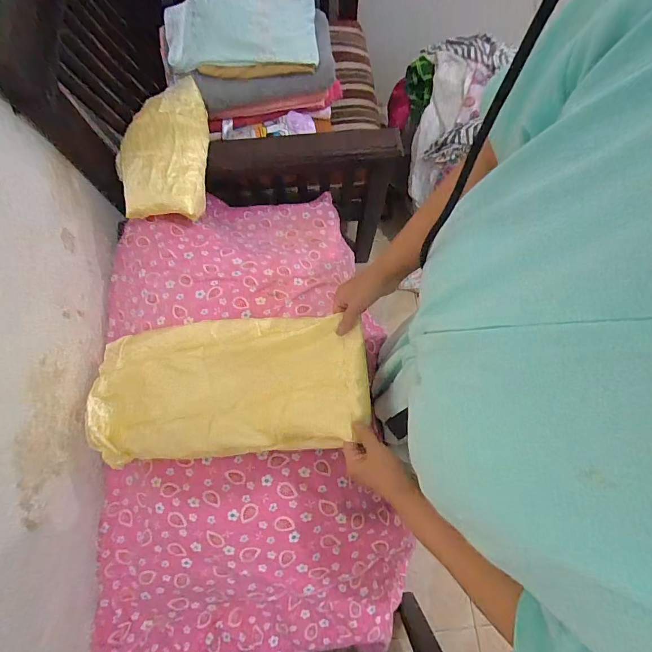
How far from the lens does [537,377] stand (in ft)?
0.62

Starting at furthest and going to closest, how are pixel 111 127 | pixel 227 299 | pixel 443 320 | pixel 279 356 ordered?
pixel 111 127, pixel 227 299, pixel 279 356, pixel 443 320

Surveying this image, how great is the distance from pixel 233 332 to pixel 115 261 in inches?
14.92

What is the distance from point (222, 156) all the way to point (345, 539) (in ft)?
2.40

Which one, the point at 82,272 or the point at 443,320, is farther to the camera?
the point at 82,272

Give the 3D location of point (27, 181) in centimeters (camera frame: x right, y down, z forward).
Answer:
(-47.8, -23.2, 61.1)

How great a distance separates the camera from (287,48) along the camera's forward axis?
2.487 feet

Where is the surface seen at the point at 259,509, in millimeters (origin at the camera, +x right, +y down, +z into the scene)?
(-105, 289, 603)

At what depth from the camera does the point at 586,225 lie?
7.07 inches

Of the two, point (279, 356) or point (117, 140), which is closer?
point (279, 356)

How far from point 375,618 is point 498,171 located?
2.437 feet

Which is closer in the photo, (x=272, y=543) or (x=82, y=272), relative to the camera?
(x=272, y=543)

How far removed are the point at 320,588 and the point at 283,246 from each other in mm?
631

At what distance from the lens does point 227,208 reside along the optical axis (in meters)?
0.88

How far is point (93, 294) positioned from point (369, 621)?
0.80m

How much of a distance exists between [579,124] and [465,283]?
101 millimetres

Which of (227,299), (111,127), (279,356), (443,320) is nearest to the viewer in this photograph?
(443,320)

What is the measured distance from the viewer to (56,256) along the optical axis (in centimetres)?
67.6

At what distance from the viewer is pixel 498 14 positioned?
113.9cm

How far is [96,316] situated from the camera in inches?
29.58

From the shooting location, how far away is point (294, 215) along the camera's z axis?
862 millimetres

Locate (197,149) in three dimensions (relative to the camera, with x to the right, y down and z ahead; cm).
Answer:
(-24.6, -33.9, 73.3)

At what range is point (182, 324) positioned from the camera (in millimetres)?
672
